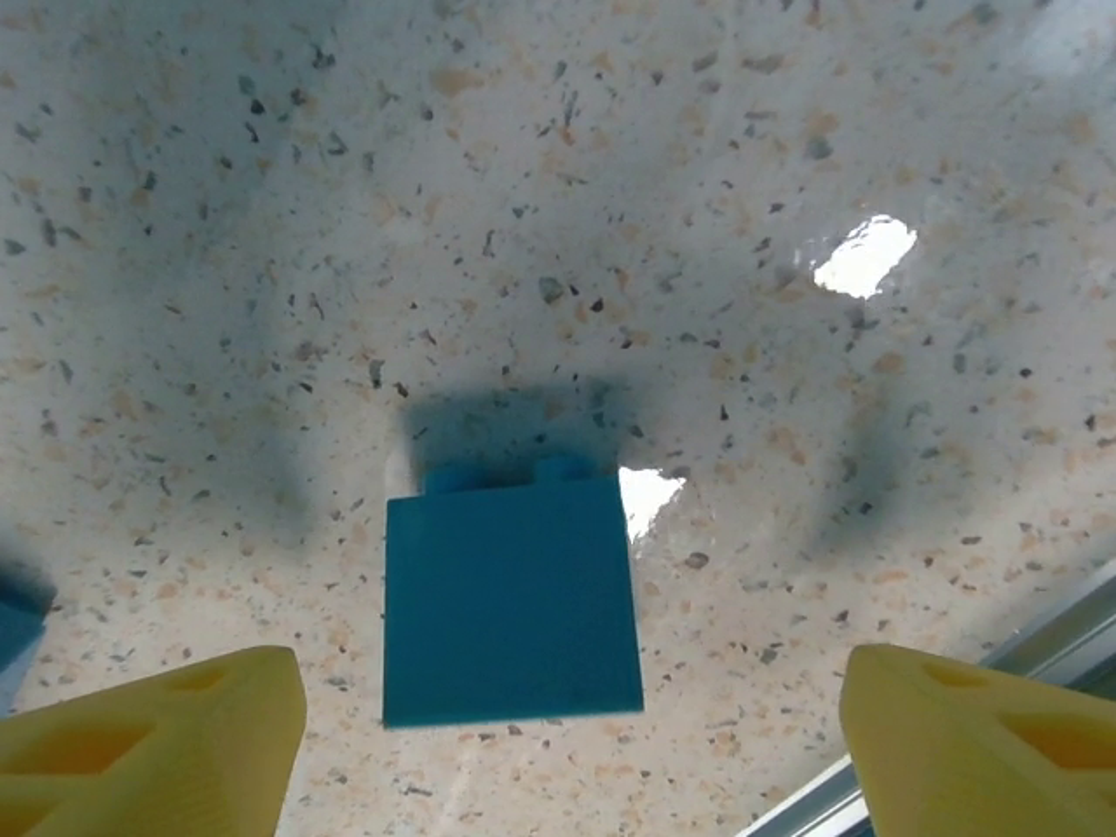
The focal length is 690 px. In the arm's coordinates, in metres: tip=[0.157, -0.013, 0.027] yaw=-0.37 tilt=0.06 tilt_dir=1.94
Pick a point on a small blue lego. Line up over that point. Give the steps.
Small blue lego: at (510, 602)
Where the gripper would land: (570, 679)
Error right in the image ≈ -0.007 m
Error up in the image ≈ 0.013 m
Image right, in the arm's axes = (cos(yaw), sin(yaw)) = (cos(-0.37), sin(-0.37)) = (0.932, -0.362)
Image up, in the arm's axes = (-sin(yaw), cos(yaw)) = (0.362, 0.932)
Move = error right × image right + error up × image up = -0.007 × (0.932, -0.362) + 0.013 × (0.362, 0.932) = (-0.002, 0.015) m
New position = tip + move = (0.157, -0.013) + (-0.002, 0.015) = (0.155, 0.002) m
Distance to move = √((-0.002)² + 0.015²) = 0.015 m
Lined up to begin with (within 0.02 m)? 0.015 < 0.02, so yes
